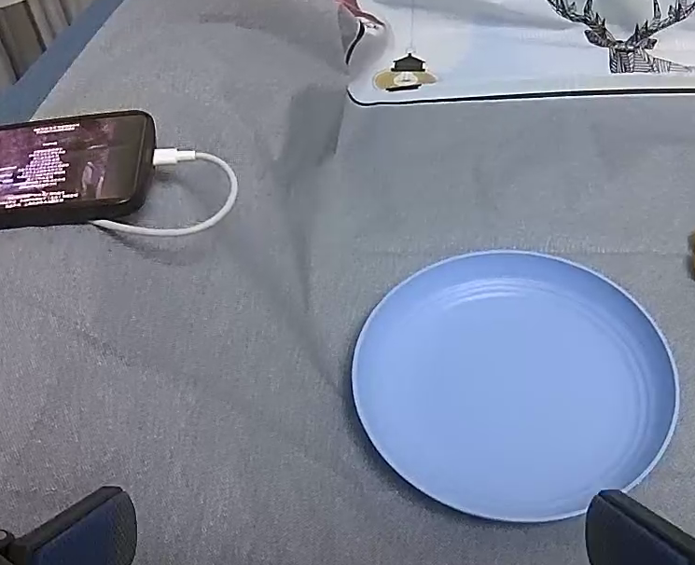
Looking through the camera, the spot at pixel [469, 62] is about 67.7 cm away.
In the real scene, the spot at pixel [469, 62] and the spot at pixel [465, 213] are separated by 23.1 cm, point to point.
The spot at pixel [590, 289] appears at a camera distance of 44.2 cm.
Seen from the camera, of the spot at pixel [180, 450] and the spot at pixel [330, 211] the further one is the spot at pixel [330, 211].
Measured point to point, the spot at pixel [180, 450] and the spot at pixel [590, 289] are 28.5 cm apart.
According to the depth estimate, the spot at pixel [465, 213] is 52.7 cm from the camera.
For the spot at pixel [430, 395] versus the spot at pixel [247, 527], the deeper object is the spot at pixel [430, 395].
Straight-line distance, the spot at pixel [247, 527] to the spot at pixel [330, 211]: 28.6 cm.
